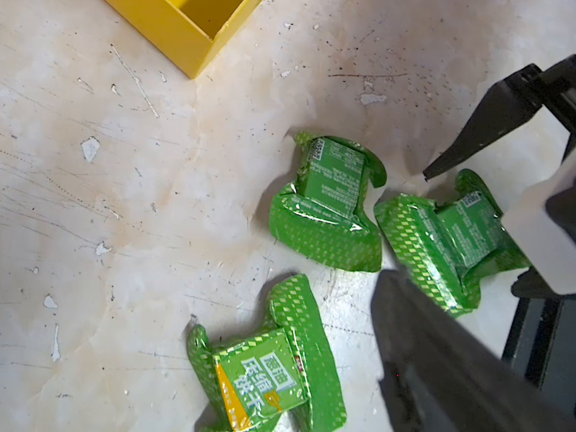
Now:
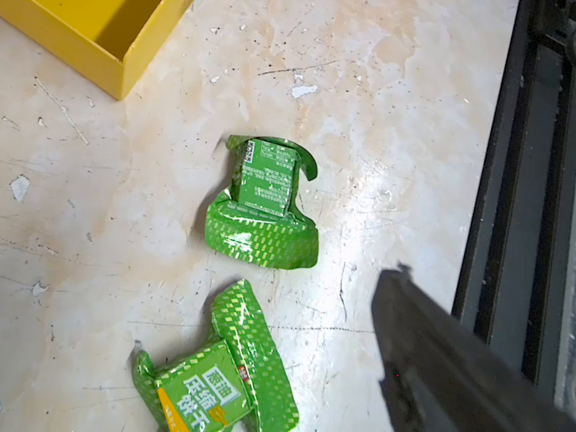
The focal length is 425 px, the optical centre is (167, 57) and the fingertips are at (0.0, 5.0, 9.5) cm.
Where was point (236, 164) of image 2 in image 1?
[303, 160]
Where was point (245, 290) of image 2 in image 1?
[302, 283]
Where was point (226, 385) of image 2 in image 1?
[282, 372]
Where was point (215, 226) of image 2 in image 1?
[278, 216]
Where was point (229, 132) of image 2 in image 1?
[297, 128]
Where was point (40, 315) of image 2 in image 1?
[101, 274]
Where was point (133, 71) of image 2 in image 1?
[212, 52]
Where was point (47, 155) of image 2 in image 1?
[118, 122]
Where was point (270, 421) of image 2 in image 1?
[320, 415]
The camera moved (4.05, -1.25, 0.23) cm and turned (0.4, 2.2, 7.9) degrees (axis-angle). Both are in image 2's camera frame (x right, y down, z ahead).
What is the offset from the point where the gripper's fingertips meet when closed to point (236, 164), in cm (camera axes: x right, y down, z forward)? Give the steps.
Match in image 1: (303, 160)
Lens distortion: small
With the camera's turn undone = (303, 160) rotated by (-0.4, -2.2, -7.9) degrees = (298, 144)
Parallax in x = 298 - 236 = 62 px
Pixels from centre = 298 - 167 = 131 px
Depth = (focal length · move right - pixels from centre · move ahead) / parallax = (425 · 4.05 - 131 · 0.23) / 62 = (1721.25 - 30.13) / 62 = 1691.12 / 62 = 27.3 cm
Right of the camera ≈ 4.5 cm
Down from the camera ≈ 6.5 cm
Offset = (right, down, depth) - fingertips = (4.5, 6.5, 27.3) - (0.0, 5.0, 9.5) = (4.5, 1.5, 17.8) cm
Between the fingers? no
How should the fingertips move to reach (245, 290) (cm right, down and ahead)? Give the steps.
Match in image 1: (302, 283)
Lens distortion: small
With the camera's turn undone = (302, 283) rotated by (-0.4, -2.2, -7.9) degrees = (314, 264)
Parallax in x = 314 - 245 = 69 px
Pixels from centre = 314 - 167 = 147 px
Depth = (focal length · move right - pixels from centre · move ahead) / parallax = (425 · 4.05 - 147 · 0.23) / 69 = (1721.25 - 33.81) / 69 = 1687.44 / 69 = 24.5 cm
Right of the camera ≈ 4.5 cm
Down from the camera ≈ 12.6 cm
Offset = (right, down, depth) - fingertips = (4.5, 12.6, 24.5) - (0.0, 5.0, 9.5) = (4.5, 7.6, 15.0) cm
Between the fingers? no
